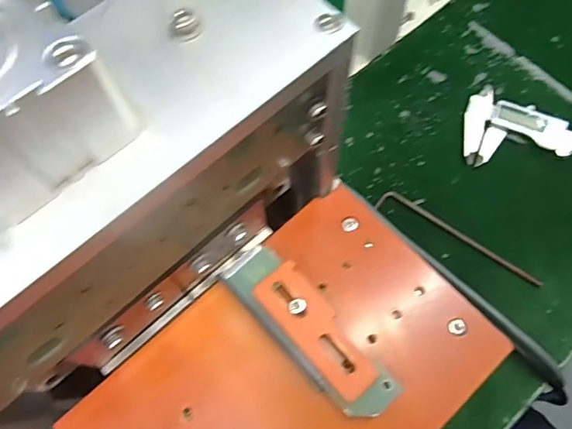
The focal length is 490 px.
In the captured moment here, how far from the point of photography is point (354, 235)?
0.296 metres

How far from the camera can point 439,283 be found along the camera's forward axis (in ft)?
0.931

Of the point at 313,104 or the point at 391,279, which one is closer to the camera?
the point at 313,104

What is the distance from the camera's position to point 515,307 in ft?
1.257

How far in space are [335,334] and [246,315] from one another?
0.167 feet

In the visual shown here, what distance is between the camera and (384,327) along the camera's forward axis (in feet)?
0.896

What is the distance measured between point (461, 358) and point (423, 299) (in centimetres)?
3.7

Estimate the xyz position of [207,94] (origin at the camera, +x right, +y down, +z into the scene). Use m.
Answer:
(-0.029, -0.044, 0.177)

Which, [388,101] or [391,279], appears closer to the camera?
[391,279]

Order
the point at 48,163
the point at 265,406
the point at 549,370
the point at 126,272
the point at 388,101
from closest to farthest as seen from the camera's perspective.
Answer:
the point at 48,163
the point at 126,272
the point at 265,406
the point at 549,370
the point at 388,101

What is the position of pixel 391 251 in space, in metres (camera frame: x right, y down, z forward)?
(0.063, 0.022, 0.293)

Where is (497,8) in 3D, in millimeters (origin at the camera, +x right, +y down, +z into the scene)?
(213, -208, 491)

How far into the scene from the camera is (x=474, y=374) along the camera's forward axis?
261 millimetres

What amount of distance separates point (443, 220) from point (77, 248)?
1.066 ft

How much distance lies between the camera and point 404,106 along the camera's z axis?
0.457 meters

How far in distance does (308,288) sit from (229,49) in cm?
13.9

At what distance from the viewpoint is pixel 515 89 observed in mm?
458

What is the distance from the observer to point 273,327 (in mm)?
264

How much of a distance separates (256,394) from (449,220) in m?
0.233

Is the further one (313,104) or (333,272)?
(333,272)

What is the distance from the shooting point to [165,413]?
261 millimetres

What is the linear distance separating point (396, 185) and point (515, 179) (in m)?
0.102

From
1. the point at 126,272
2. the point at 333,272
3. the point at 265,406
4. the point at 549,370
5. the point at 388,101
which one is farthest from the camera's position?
the point at 388,101
